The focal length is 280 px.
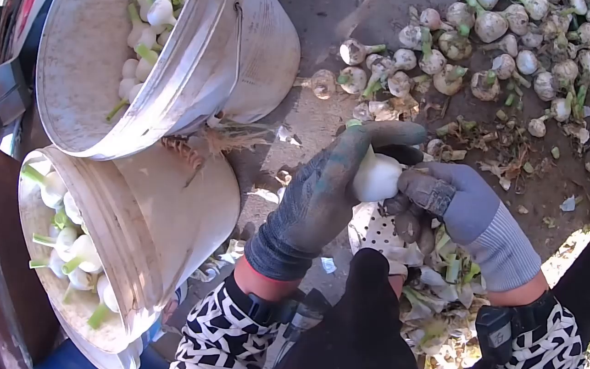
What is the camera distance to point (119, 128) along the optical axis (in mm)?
201

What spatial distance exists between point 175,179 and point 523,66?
63.2 centimetres

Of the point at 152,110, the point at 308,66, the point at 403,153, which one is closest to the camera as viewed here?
the point at 152,110

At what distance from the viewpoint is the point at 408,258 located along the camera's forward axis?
46.1cm

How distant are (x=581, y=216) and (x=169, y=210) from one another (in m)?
0.833

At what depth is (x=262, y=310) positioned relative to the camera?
0.269 m

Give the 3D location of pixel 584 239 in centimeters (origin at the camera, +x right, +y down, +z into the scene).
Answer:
(69.8, 14.0, 40.6)

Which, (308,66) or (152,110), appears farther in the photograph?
(308,66)

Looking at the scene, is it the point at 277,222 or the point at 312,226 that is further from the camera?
the point at 277,222

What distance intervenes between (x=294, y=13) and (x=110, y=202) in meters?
0.467

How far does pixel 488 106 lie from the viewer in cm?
43.1

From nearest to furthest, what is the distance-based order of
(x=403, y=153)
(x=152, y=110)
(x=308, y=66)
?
(x=152, y=110), (x=403, y=153), (x=308, y=66)

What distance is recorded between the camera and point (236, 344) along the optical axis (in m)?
0.279

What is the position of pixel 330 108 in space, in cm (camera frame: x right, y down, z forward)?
(6.3, -14.1, 51.1)

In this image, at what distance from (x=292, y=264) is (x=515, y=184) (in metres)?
0.480

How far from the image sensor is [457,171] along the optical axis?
220 mm

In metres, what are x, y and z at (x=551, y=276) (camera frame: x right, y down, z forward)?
(0.612, 0.232, 0.450)

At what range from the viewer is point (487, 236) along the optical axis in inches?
7.60

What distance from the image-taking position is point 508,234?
189 millimetres

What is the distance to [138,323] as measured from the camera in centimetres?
28.6

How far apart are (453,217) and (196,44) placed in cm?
25.0

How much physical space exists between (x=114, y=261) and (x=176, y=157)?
8.64 inches
